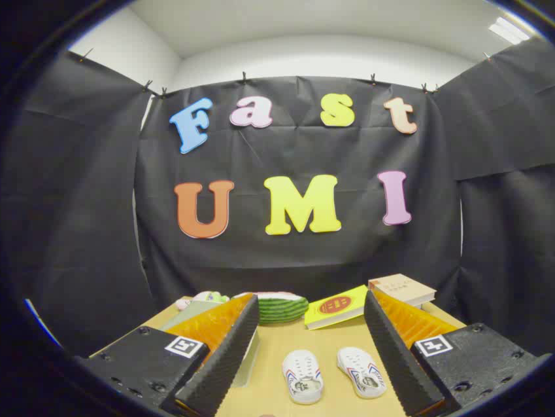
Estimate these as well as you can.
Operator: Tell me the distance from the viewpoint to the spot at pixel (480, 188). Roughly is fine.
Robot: about 27 inches
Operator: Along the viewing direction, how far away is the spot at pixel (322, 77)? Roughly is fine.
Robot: about 41 inches
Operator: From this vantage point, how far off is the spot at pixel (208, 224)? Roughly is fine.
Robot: about 40 inches
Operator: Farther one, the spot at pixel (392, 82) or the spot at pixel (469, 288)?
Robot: the spot at pixel (392, 82)
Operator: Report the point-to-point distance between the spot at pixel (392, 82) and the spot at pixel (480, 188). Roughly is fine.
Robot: about 37 inches
